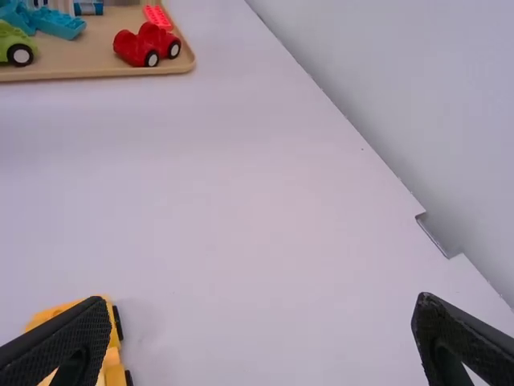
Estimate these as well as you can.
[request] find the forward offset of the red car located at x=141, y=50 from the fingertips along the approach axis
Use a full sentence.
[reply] In the pointing direction, the distance still to close between the jaws and the red car located at x=141, y=50 is 16.2 inches.
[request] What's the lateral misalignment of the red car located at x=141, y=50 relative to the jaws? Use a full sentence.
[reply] To line the gripper up with the red car located at x=141, y=50, it needs to move 6.5 inches to the left.
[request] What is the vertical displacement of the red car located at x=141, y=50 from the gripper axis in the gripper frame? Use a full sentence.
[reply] To bring the jaws onto the red car located at x=141, y=50 vertically in the wrist view, the gripper should travel 2.6 inches up.
